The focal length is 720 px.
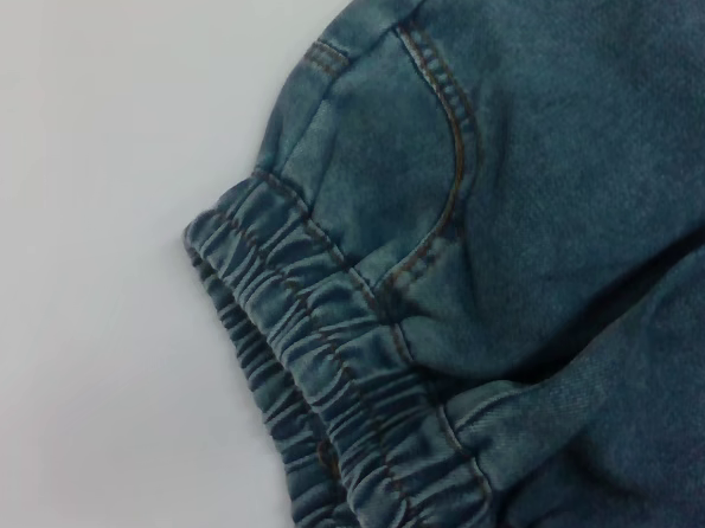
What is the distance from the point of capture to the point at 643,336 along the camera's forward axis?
0.750ft

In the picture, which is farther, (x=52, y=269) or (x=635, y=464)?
(x=52, y=269)

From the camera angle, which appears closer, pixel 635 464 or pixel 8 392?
pixel 635 464

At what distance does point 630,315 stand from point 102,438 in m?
0.191

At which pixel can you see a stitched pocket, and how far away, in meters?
(448, 159), 0.266 meters

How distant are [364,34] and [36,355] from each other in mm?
178

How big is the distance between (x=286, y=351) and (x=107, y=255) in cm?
8.9

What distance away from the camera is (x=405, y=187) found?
0.874 feet

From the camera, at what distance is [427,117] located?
0.271m

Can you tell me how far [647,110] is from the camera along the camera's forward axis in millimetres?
259

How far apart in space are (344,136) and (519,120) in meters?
0.065

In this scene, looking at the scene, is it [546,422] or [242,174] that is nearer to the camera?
[546,422]

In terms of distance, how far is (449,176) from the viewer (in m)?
0.265

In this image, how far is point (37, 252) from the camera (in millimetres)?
292

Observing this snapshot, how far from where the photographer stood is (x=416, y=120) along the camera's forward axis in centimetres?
27.2

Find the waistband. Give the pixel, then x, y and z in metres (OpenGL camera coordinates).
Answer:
(324, 371), at (-0.010, -0.036, -0.245)

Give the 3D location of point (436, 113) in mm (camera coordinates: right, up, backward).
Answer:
(31, 57, -271)

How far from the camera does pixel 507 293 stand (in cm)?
24.9

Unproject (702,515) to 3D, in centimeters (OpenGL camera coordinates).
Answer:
(10.9, -7.9, -22.7)
